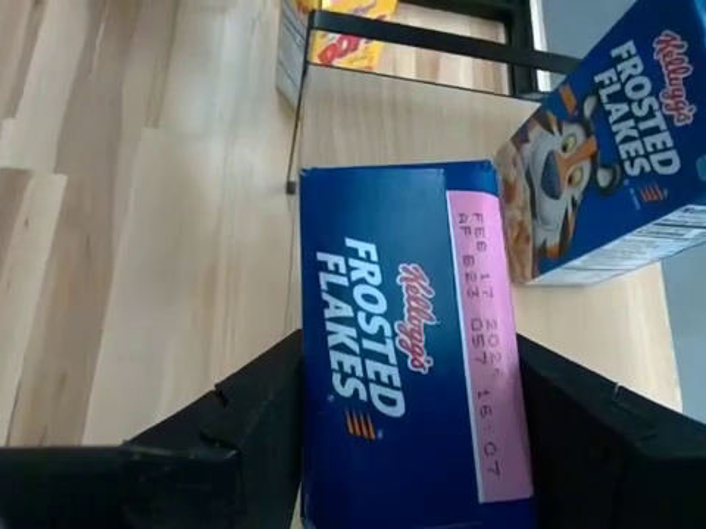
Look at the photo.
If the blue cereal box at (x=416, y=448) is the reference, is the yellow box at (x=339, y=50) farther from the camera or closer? farther
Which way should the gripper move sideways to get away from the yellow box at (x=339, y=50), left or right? right
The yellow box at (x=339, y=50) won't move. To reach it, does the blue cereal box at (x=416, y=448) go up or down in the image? up
